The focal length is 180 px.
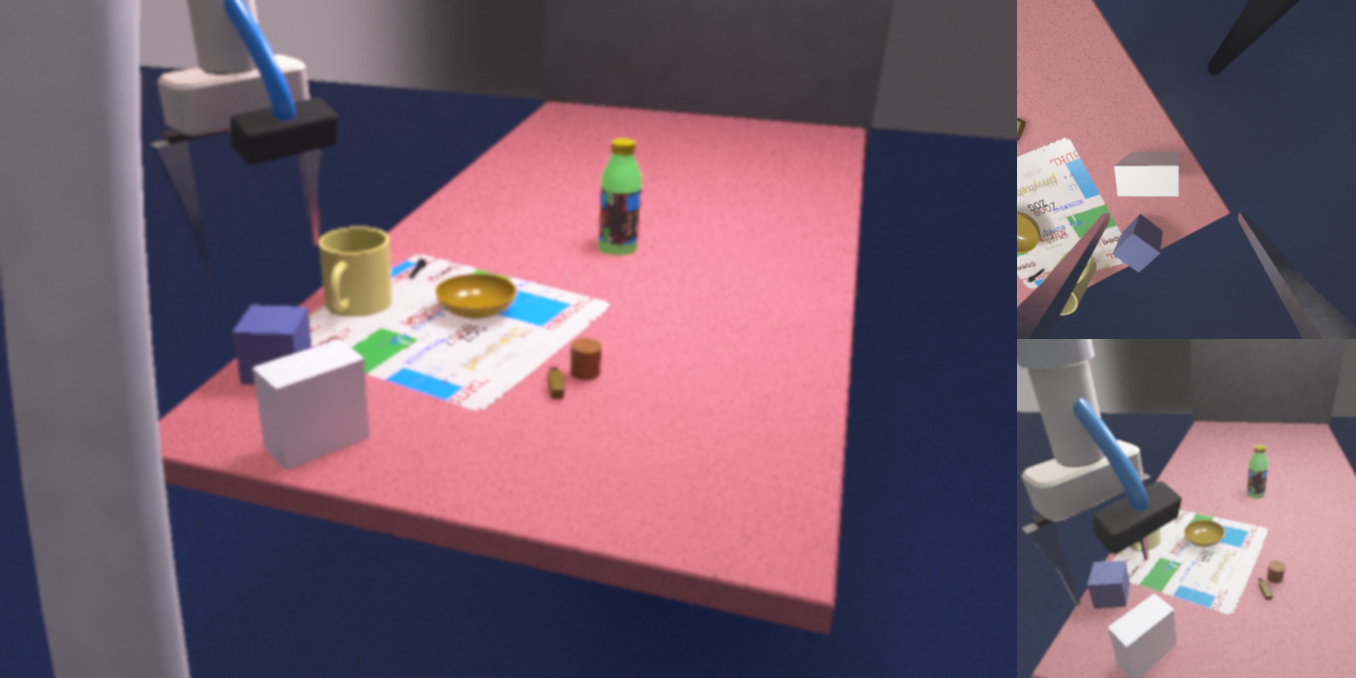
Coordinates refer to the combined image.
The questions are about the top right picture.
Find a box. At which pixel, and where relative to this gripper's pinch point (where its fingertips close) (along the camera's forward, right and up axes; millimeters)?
[1148, 174], offset (110, -42, 24)

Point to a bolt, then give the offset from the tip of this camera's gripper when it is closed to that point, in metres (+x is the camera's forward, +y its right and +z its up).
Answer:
[1033,277], offset (0.249, -0.332, -0.208)

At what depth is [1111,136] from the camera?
11.45 inches

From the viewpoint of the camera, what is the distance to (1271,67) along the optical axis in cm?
111.2

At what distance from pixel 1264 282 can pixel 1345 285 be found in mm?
696

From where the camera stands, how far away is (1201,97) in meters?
1.143

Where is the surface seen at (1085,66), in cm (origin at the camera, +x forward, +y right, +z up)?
(25.6, -15.4, 15.6)

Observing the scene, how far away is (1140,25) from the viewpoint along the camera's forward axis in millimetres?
1002

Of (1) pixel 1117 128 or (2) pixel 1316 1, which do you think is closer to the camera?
(1) pixel 1117 128

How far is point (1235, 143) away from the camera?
1.247m

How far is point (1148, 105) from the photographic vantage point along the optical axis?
27.9 cm

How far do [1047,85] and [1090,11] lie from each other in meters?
0.124

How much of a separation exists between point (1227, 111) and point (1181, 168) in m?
0.977

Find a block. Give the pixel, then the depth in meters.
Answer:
(1139, 243), 0.290 meters

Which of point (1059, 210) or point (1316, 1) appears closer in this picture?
point (1059, 210)

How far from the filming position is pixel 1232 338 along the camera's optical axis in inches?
74.50

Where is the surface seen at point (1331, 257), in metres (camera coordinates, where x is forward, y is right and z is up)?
(1.590, 1.191, -0.729)

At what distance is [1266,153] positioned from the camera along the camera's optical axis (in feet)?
4.194

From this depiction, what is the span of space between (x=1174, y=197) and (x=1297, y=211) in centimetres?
142.3
